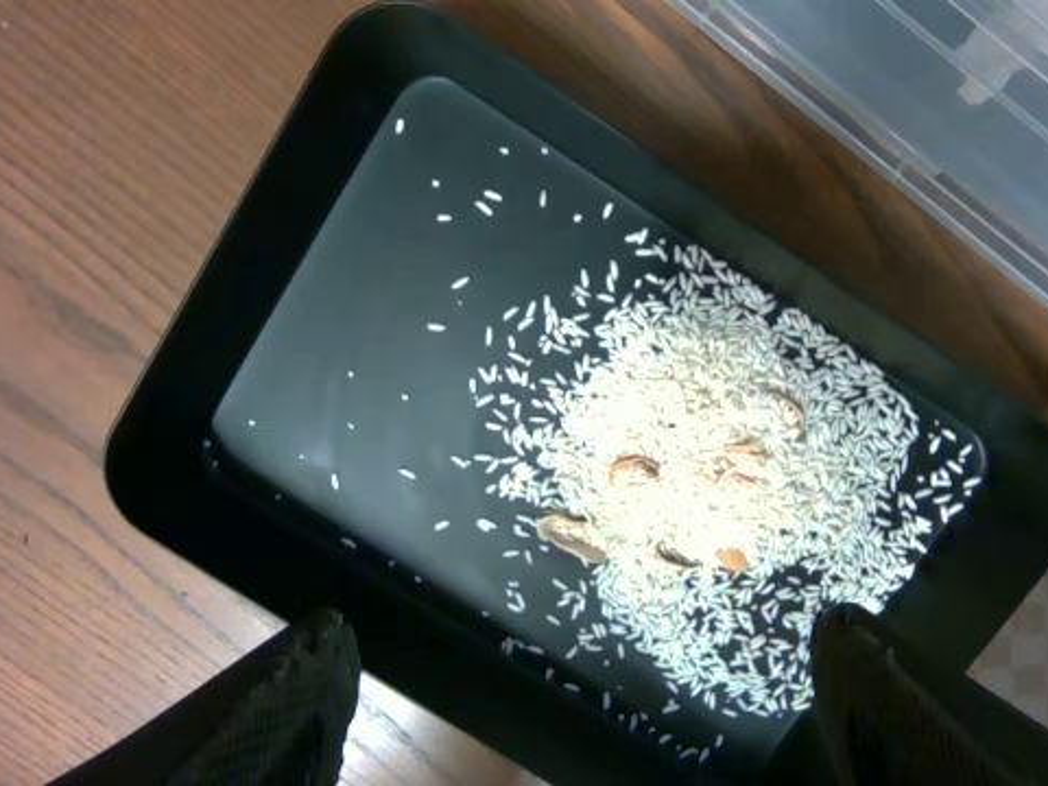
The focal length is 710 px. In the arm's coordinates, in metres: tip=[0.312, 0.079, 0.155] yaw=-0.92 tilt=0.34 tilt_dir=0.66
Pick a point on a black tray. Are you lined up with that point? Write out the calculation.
Black tray: at (269, 544)
Going straight down, the gripper lands at: (577, 435)
Error right in the picture ~ -0.112 m
Error up in the picture ~ -0.040 m
Picture right, in the arm's axes = (cos(yaw), sin(yaw)) = (cos(-0.92), sin(-0.92)) = (0.606, -0.796)
Picture up, in the arm's axes = (-sin(yaw), cos(yaw)) = (0.796, 0.606)
Move = error right * picture right + error up * picture up = -0.112 * (0.606, -0.796) + (-0.040) * (0.796, 0.606) = (-0.100, 0.065) m
Target = tip + move = (0.312, 0.079) + (-0.100, 0.065) = (0.212, 0.144) m
Distance to move = sqrt((-0.100)**2 + 0.065**2) = 0.119 m
Lined up (within 0.02 m)? 0.119 >= 0.02, so no
